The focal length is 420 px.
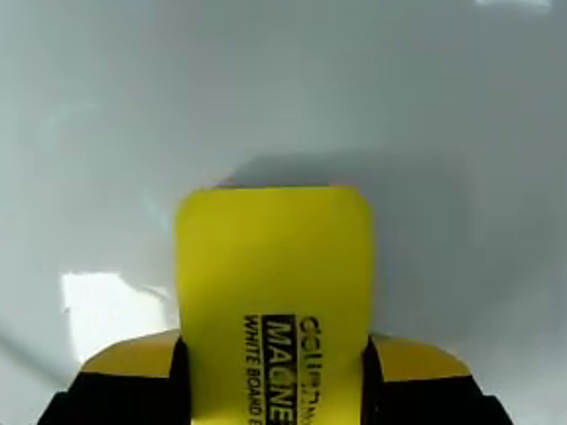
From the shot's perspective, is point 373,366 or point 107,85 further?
point 107,85

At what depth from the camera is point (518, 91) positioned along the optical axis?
12.6cm

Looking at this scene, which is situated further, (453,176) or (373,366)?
(453,176)

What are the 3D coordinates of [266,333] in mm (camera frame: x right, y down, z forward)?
(-4, 28, 95)

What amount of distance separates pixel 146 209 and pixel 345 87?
0.075 metres

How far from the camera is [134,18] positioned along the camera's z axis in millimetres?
127

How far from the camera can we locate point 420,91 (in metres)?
0.127

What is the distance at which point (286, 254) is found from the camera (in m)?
0.095

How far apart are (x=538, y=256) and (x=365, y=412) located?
3.31 inches

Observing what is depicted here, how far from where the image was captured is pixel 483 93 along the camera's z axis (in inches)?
4.98

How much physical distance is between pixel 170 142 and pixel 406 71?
0.080m

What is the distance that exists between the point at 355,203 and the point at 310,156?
0.116 ft

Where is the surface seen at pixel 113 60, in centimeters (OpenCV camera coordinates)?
(-5.9, -5.1, 12.7)

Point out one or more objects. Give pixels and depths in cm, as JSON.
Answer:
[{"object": "board", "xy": [32, 71], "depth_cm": 12.7}, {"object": "eraser", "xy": [276, 329], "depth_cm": 9.5}]

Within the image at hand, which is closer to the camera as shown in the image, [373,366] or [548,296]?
[373,366]

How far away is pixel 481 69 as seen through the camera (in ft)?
0.414

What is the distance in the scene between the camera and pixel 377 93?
0.127m

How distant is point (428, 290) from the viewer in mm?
128
